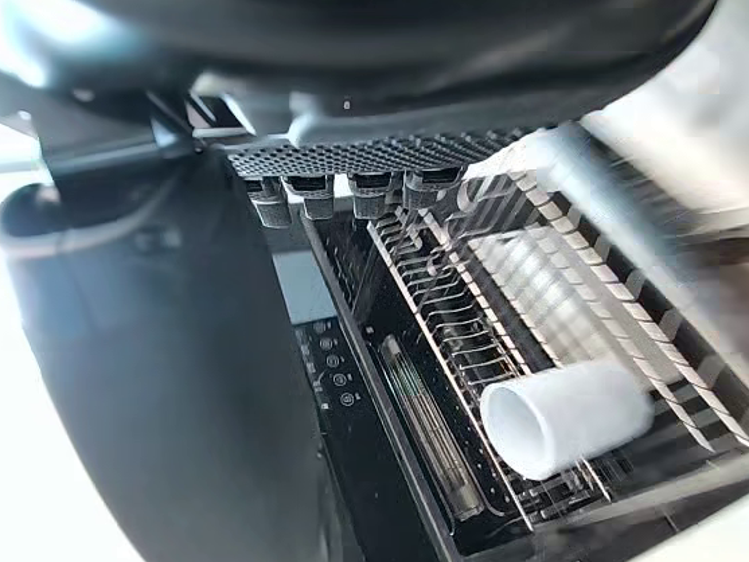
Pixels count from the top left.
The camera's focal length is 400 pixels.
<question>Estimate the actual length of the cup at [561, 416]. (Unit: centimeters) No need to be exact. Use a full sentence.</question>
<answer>Taking its longest dimension, the cup at [561, 416] measures about 15 cm.</answer>
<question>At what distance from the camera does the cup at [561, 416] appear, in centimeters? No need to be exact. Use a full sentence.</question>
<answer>In this image, the depth of the cup at [561, 416] is roughly 34 cm.</answer>
